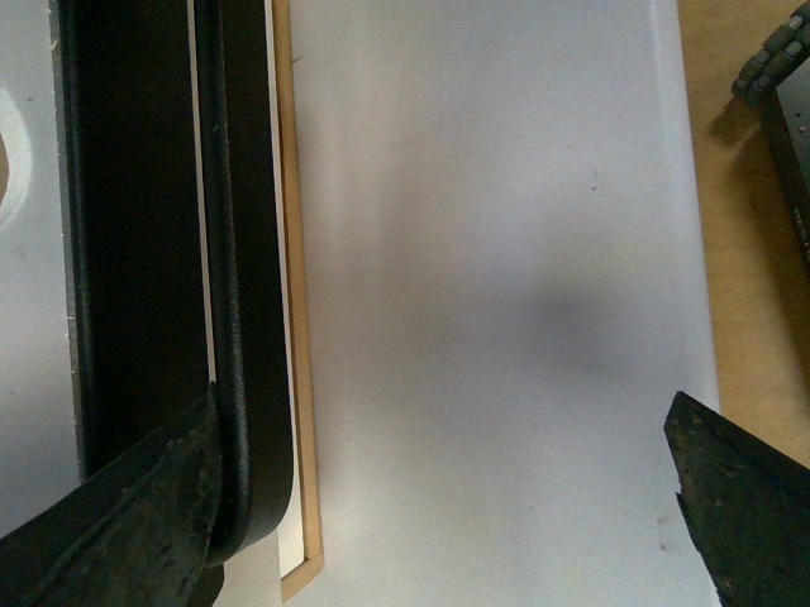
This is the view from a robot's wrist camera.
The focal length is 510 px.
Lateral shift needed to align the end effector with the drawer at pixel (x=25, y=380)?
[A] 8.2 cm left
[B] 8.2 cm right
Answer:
[A] 8.2 cm left
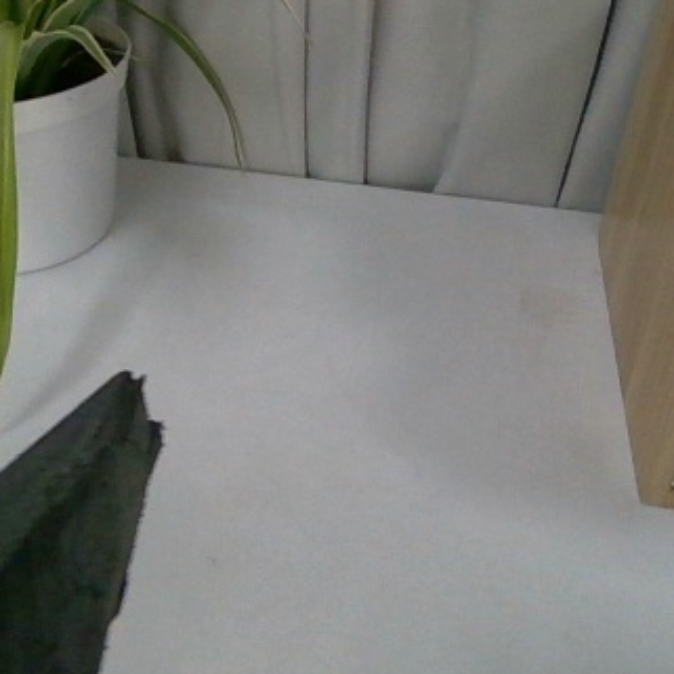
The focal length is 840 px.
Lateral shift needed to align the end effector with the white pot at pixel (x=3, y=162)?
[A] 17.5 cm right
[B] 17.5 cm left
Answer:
[B] 17.5 cm left
